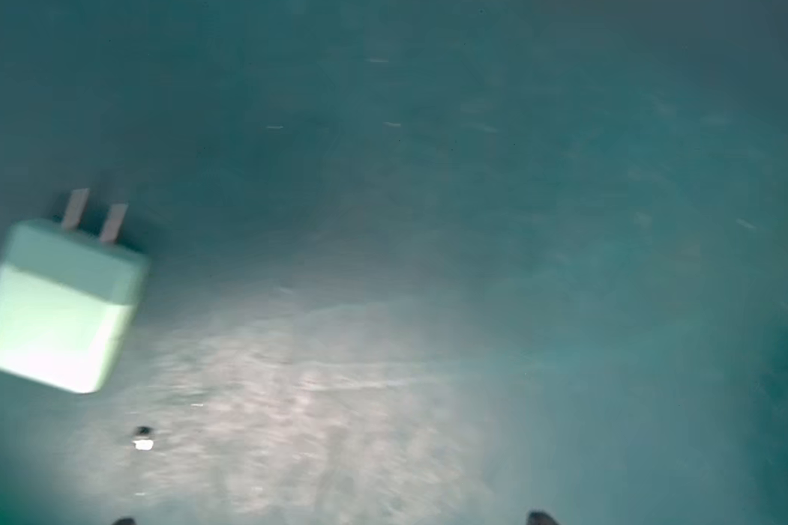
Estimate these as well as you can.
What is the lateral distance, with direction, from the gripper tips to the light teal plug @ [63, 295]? left: 90 mm
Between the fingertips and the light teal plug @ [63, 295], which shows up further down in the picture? the fingertips
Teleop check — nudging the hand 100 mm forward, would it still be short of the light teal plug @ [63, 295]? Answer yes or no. no
